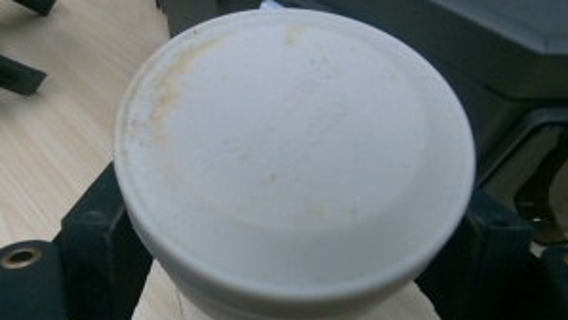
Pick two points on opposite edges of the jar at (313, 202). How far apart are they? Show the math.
Physical size ≈ 6.0 cm
Endpoints: (229, 15), (363, 311)
Size in pixels = √((363 − 229)² + (311 − 15)²) = 325 px
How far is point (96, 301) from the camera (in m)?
0.07
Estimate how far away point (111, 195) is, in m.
0.08
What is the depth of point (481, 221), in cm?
7.3
